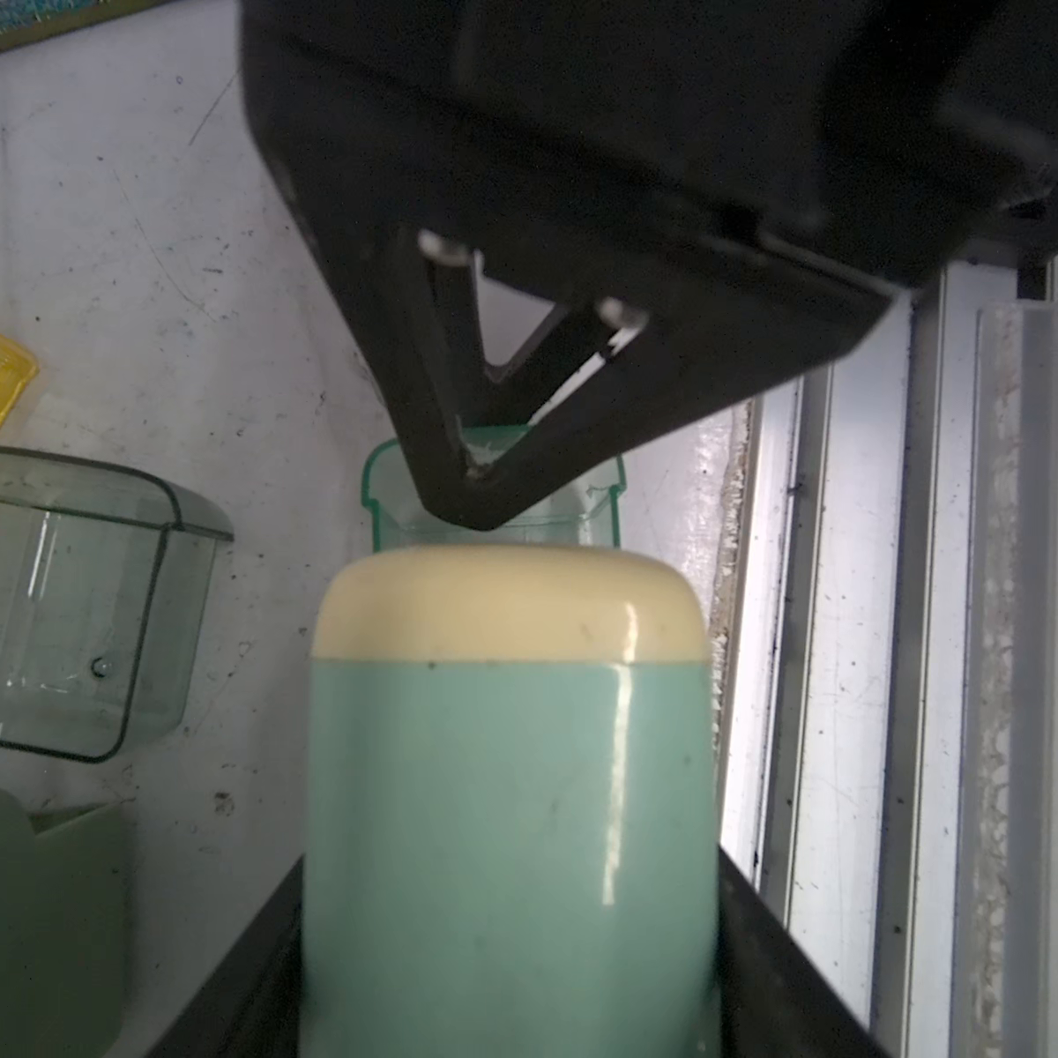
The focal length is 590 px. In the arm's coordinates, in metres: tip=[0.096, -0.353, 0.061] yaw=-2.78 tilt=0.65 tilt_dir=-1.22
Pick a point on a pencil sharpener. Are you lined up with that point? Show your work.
Pencil sharpener: pixel (509, 733)
Where the gripper would land if lowered vertically: (489, 867)
Offset right in the image ≈ 0.002 m
Offset up in the image ≈ 0.024 m
Image right, in the arm's axes = (cos(yaw), sin(yaw)) = (cos(-2.78), sin(-2.78)) = (-0.935, -0.354)
Image up, in the arm's axes = (-sin(yaw), cos(yaw)) = (0.354, -0.935)
Move = offset right · image right + offset up · image up = 0.002 · (-0.935, -0.354) + 0.024 · (0.354, -0.935) = (0.007, -0.023) m
New position = tip + move = (0.096, -0.353) + (0.007, -0.023) = (0.103, -0.376) m
Length of the move = √(0.007² + (-0.023)²) = 0.024 m
Lined up (within 0.02 m)? 0.024 ≥ 0.02, so no
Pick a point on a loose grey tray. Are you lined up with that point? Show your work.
Loose grey tray: pixel (51, 622)
Where the gripper would land if lowered vertically: (489, 867)
Offset right in the image ≈ -0.107 m
Offset up in the image ≈ 0.038 m
Image right, in the arm's axes = (cos(yaw), sin(yaw)) = (cos(-2.78), sin(-2.78)) = (-0.935, -0.354)
Image up, in the arm's axes = (-sin(yaw), cos(yaw)) = (0.354, -0.935)
Move = offset right · image right + offset up · image up = -0.107 · (-0.935, -0.354) + 0.038 · (0.354, -0.935) = (0.113, 0.002) m
New position = tip + move = (0.096, -0.353) + (0.113, 0.002) = (0.209, -0.351) m
Length of the move = √(0.113² + 0.002²) = 0.113 m
Lined up (within 0.02 m)? 0.113 ≥ 0.02, so no
